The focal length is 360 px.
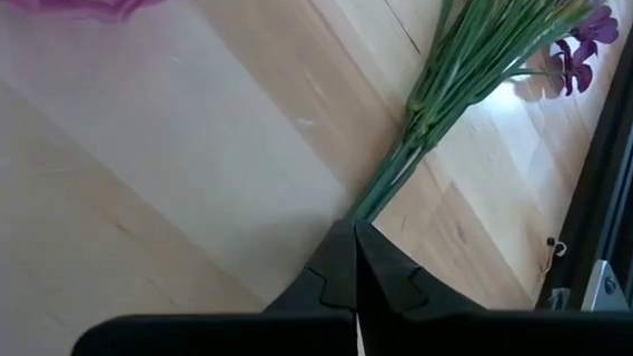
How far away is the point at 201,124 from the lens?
8.7cm

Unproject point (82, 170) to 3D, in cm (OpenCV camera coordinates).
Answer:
(-4.8, -0.1, 7.4)

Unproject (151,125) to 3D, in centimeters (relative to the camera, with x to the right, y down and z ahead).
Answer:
(-3.7, -1.2, 8.1)

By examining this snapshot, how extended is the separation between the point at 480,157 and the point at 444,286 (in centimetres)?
10.3

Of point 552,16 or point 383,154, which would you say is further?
point 552,16

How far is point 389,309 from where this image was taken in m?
0.063

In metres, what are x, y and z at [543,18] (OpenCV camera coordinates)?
(0.104, -0.073, 0.162)

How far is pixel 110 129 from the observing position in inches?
3.02

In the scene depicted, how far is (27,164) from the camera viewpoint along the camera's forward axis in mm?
69

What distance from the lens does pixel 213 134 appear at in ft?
0.290

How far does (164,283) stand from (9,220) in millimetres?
32

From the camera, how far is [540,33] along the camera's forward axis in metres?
0.162

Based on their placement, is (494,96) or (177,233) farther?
(494,96)

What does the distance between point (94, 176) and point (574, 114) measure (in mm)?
233

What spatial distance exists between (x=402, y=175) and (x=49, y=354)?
0.104m

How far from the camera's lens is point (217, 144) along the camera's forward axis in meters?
0.089

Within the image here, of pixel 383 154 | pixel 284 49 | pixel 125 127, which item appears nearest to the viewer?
pixel 125 127

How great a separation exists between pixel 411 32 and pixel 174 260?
0.110m

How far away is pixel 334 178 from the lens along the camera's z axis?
10.9cm

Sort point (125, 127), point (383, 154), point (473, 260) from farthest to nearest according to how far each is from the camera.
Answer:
point (473, 260)
point (383, 154)
point (125, 127)

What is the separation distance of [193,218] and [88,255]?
2.2 cm

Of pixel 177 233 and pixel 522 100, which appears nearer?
pixel 177 233

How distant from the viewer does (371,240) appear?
0.088m
